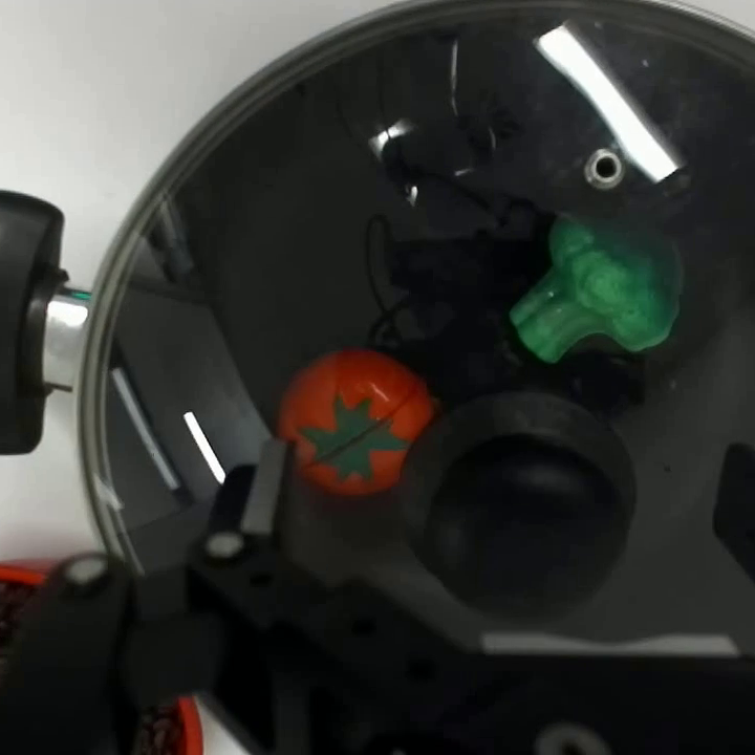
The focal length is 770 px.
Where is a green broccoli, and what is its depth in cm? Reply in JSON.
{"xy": [601, 294], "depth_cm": 26.4}
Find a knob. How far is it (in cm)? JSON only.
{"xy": [522, 524], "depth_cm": 17.2}
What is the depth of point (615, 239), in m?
0.27
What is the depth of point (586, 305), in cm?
27.0
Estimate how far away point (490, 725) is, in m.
0.07
